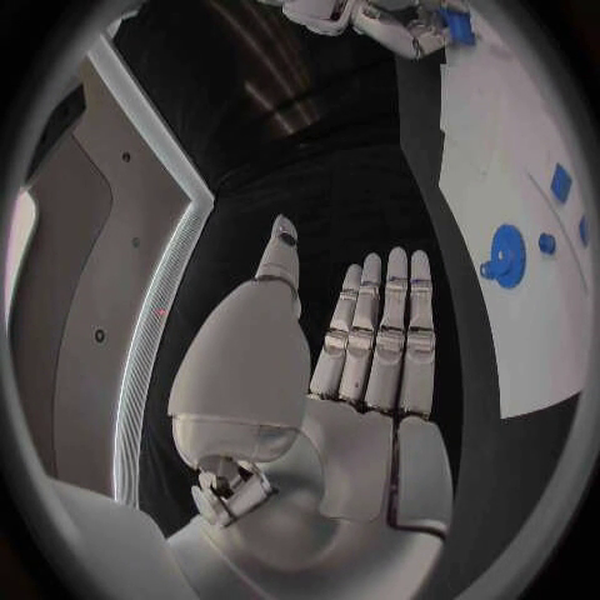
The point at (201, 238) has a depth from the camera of 1.42 metres.
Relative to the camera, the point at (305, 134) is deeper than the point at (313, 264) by 0.18 metres.
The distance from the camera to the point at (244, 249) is 1.10 metres.
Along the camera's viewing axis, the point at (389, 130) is 0.83 metres out.
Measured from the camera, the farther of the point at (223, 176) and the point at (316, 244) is the point at (223, 176).
